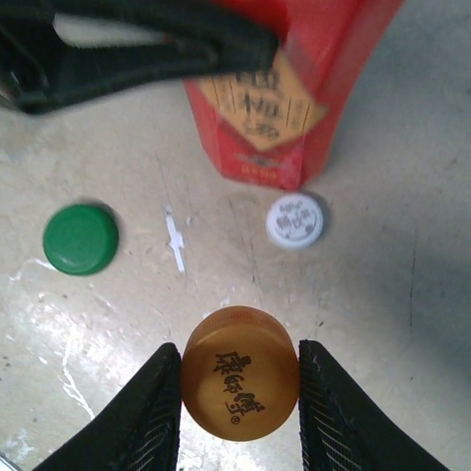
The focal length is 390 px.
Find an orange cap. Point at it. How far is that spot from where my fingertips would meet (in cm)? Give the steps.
Where the fingertips would meet: at (240, 362), depth ~ 9.6 cm
Orange cap: at (240, 387), depth ~ 9.4 cm
Ahead = object depth - fingertip depth = 9.4 - 9.6 = -0.2 cm
Right of the fingertips ~ 0.0 cm
Down from the fingertips ~ 0.6 cm
Total distance = sqrt(ahead**2 + right**2 + down**2) = sqrt((-0.2)**2 + 0.0**2 + 0.6**2) = 0.6 cm
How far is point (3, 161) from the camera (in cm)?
23.2
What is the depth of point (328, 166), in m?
0.217
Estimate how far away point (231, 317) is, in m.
0.100
